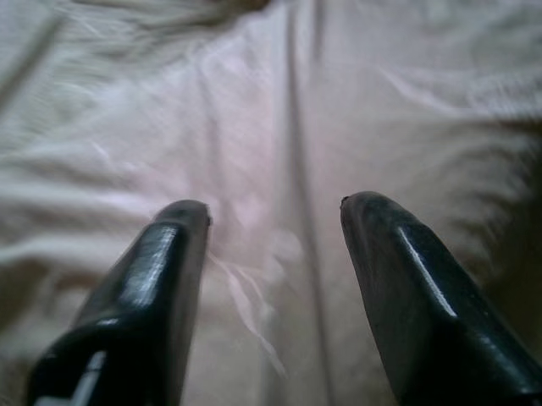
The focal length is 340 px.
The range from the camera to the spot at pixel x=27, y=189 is 244mm.
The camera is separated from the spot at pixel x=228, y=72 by 321mm.
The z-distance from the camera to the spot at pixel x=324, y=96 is 291mm.
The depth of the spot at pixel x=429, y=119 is 260mm.
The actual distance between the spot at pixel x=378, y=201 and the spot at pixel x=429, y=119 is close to 205mm.
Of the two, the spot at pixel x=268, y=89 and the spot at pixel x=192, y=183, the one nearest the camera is the spot at pixel x=192, y=183.
